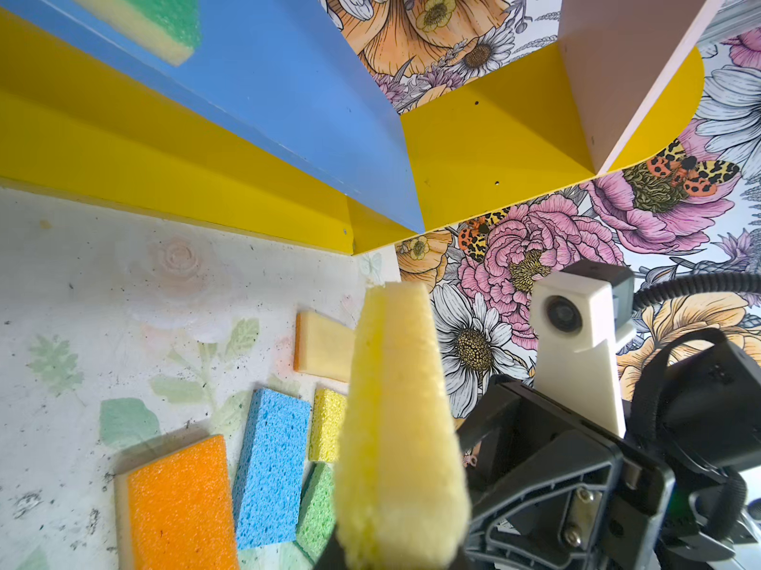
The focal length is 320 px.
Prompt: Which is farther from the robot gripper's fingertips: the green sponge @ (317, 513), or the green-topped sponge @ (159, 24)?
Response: The green sponge.

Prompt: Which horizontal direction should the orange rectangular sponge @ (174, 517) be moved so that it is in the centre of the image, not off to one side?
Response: Right.

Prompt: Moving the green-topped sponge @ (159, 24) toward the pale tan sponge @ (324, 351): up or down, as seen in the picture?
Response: Down.

